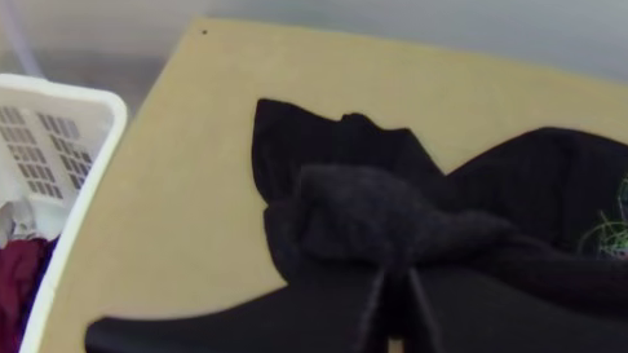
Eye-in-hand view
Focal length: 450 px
Is the white basket at (54, 265) farther from the camera than the spot at pixel (60, 122), or is it the other way around? Format: JSON

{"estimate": "spot at pixel (60, 122)"}

For this photo, is the spot at pixel (125, 51) or the spot at pixel (564, 107) closer to the camera? Format: JSON

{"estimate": "spot at pixel (564, 107)"}

does the spot at pixel (322, 88) exceed 0.6 m in distance from the camera
Format: JSON

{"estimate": false}

Estimate the depth separation of the spot at pixel (21, 13) relative to the spot at pixel (185, 248). Report lengths in meters. Format: JSON

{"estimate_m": 0.27}

In this image, is the spot at pixel (357, 0) over 0.9 m away from the camera? Format: JSON

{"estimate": false}

Not the pixel distance, the real one: how far is the white basket at (54, 265) from the spot at pixel (357, 0)? Report lengths in meters. Format: JSON

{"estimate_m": 0.45}

